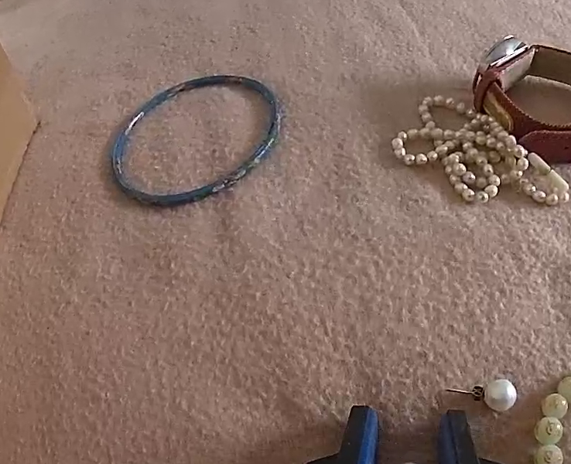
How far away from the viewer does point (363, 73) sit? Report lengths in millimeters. It's about 197 millimeters away.
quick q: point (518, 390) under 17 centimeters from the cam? Yes.
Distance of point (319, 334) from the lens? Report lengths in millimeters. I'd say 132 millimeters.
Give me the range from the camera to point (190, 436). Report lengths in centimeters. 12.1 centimeters.
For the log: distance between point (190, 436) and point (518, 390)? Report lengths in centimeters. I get 9.2 centimeters.
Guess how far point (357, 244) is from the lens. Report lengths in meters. Point (357, 244) sits about 0.148 meters away.
